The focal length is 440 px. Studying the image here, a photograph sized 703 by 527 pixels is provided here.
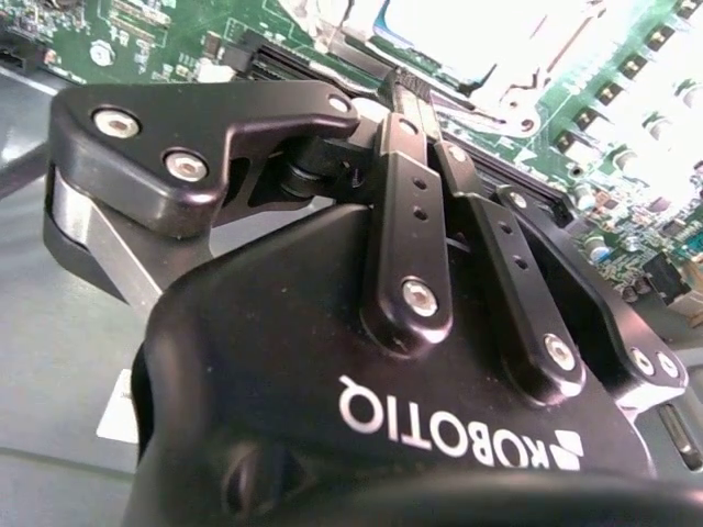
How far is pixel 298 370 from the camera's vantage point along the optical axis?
63 millimetres

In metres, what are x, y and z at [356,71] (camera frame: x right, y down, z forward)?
(0.002, -0.061, 0.142)

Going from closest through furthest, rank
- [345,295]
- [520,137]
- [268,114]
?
[345,295] < [268,114] < [520,137]

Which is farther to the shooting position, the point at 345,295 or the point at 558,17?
the point at 558,17

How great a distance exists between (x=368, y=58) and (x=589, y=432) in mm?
119

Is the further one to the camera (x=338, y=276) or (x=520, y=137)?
(x=520, y=137)

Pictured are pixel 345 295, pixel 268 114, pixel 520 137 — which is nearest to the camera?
pixel 345 295

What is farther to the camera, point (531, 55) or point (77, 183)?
point (531, 55)

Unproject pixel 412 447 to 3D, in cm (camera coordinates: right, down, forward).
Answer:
(0.9, 2.7, 6.2)

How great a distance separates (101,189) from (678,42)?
17.2cm

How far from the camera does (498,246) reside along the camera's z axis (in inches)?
4.04

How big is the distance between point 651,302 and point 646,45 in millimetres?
122

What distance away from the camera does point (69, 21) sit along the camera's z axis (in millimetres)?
132

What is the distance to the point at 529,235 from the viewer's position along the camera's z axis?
12.5cm

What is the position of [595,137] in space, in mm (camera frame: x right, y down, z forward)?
(90, -44, 158)

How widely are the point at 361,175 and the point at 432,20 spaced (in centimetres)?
5.1

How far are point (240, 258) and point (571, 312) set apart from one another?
0.289ft

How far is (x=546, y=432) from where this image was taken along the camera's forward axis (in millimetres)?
76

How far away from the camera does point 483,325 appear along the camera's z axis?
0.090 m

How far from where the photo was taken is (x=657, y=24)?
0.442ft

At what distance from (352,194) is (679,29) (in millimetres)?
116

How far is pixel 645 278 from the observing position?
0.678 ft

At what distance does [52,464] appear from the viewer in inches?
8.69
